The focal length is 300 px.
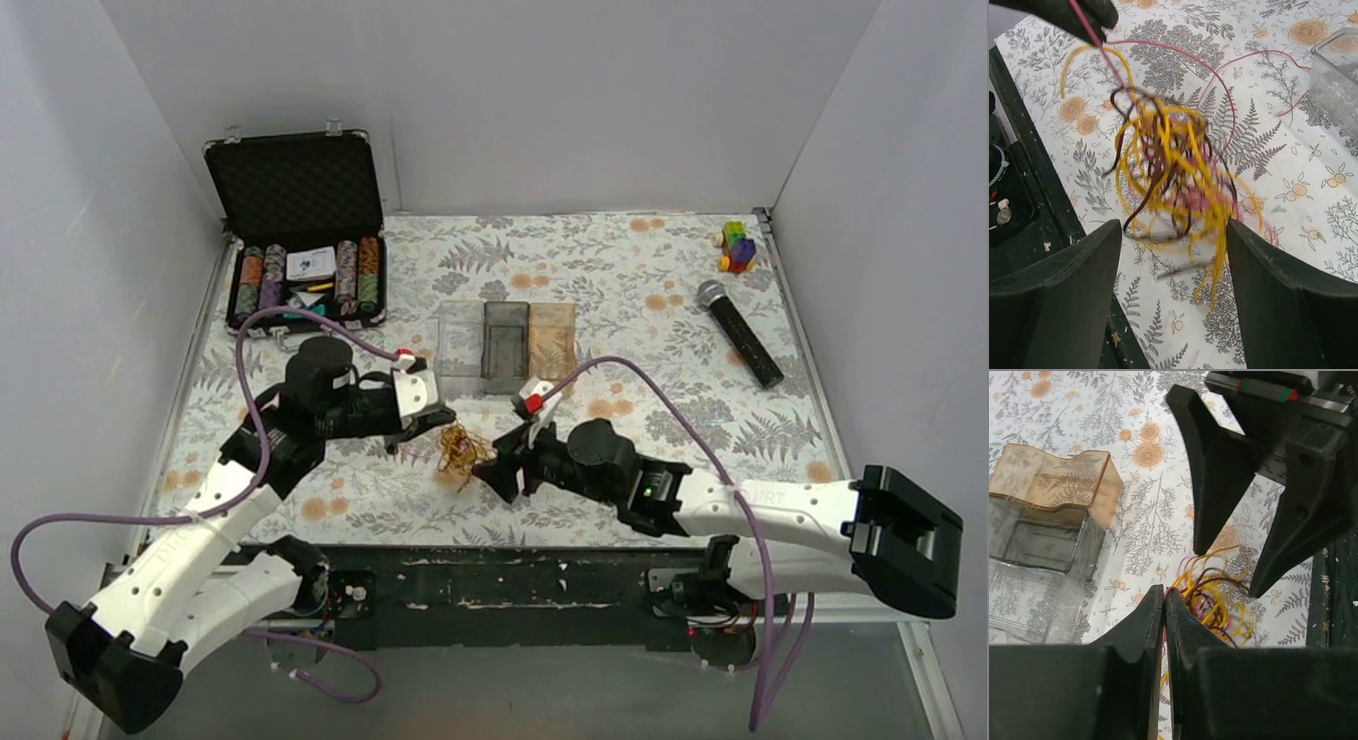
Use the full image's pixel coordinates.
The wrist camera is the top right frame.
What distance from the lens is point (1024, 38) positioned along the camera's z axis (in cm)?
50.1

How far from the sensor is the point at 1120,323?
0.910 feet

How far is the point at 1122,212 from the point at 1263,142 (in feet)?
0.531

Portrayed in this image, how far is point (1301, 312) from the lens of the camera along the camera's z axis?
0.060 meters

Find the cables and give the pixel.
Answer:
[1174,161]

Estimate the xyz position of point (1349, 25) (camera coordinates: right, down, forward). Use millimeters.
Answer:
(197, -179, 336)

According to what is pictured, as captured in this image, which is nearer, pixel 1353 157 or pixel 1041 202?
pixel 1353 157

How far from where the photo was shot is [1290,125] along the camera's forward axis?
30.5cm

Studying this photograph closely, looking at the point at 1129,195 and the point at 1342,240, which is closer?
the point at 1342,240

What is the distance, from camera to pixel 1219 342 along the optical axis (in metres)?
0.243

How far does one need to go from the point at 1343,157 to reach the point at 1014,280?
0.287 meters

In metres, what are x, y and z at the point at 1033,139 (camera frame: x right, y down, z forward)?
(-0.190, -0.061, 0.408)

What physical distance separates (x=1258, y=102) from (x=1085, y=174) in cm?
21.0

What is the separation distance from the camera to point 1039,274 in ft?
0.260

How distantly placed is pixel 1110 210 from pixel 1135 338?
12.6 centimetres

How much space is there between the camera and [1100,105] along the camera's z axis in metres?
0.389

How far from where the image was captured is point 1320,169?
0.914 feet

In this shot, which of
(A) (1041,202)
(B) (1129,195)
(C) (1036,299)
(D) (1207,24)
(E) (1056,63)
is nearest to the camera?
(C) (1036,299)
